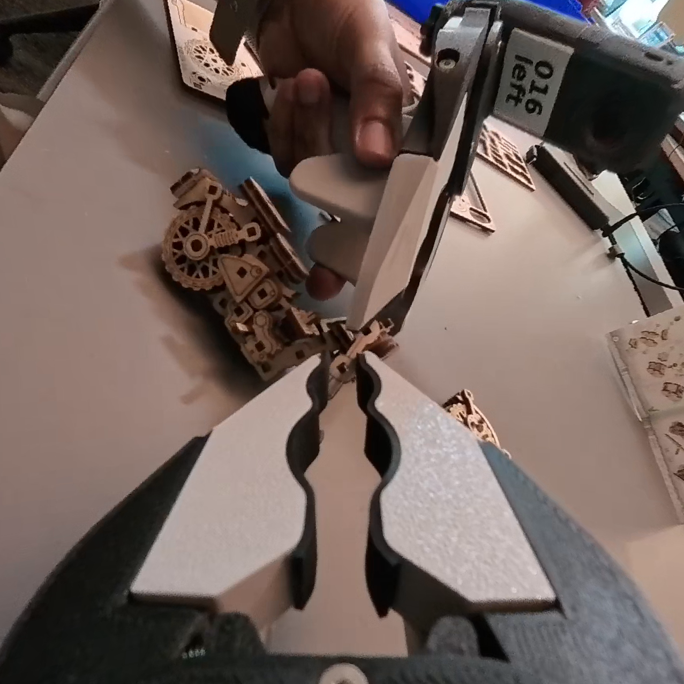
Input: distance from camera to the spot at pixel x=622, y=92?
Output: 7.8 inches
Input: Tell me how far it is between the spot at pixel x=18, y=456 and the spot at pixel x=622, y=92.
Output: 10.4 inches
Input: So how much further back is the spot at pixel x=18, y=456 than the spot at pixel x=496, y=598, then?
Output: 2.5 inches
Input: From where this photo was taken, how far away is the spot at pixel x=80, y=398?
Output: 5.5 inches
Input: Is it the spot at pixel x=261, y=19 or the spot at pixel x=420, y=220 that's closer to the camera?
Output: the spot at pixel x=420, y=220
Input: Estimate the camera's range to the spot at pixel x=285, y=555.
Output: 2.6 inches
